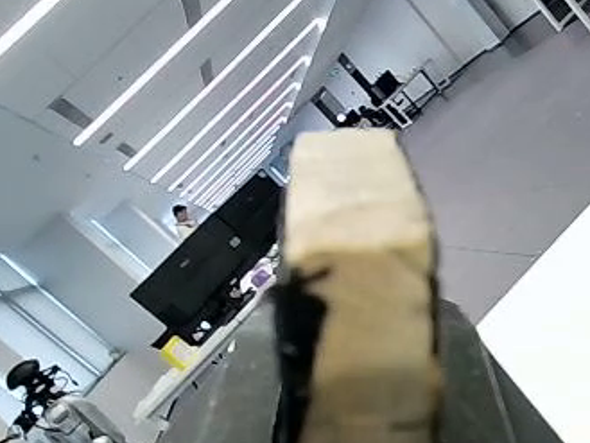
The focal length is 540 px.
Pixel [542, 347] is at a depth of 51.2 centimetres.
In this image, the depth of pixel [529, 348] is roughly 52.7 centimetres.
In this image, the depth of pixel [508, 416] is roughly 6.5 centimetres.
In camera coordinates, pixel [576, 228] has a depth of 63.9 centimetres.
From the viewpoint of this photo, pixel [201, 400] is 7.4 centimetres away.
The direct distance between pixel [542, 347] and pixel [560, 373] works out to 5.6 centimetres.
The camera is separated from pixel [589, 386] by 41.7 centimetres.
